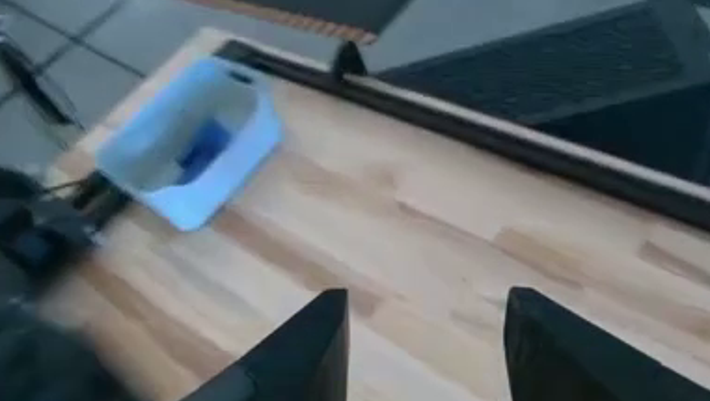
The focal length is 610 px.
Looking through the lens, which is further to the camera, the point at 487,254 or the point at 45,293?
the point at 45,293

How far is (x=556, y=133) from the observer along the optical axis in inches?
41.28

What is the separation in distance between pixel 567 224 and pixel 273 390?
21.40 inches

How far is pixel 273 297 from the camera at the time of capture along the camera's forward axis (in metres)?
0.617

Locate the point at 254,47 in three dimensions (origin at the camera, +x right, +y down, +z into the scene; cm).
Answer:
(-14.4, -22.0, 87.9)

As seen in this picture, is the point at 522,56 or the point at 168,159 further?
the point at 522,56

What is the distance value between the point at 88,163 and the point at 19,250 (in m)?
0.187

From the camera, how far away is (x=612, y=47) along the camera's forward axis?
108.7 cm

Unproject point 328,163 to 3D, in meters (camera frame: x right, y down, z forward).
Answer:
(-0.030, -0.044, 0.714)

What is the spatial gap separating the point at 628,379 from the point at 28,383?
236mm

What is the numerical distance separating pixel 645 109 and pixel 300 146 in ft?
2.049

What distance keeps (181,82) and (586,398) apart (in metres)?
0.764

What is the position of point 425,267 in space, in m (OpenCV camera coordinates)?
(0.069, 0.065, 0.586)

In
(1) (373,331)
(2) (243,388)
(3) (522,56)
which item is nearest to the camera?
(2) (243,388)

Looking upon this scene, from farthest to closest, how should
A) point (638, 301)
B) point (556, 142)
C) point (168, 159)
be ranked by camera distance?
point (168, 159) → point (556, 142) → point (638, 301)

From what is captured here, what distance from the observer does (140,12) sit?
9.945 feet

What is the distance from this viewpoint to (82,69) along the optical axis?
9.446ft

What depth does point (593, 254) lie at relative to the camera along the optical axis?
542 millimetres

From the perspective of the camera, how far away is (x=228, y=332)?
60.6cm

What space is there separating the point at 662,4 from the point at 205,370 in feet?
3.430

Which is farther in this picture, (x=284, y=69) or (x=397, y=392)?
(x=284, y=69)

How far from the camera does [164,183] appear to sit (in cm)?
76.8

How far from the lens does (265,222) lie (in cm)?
68.3
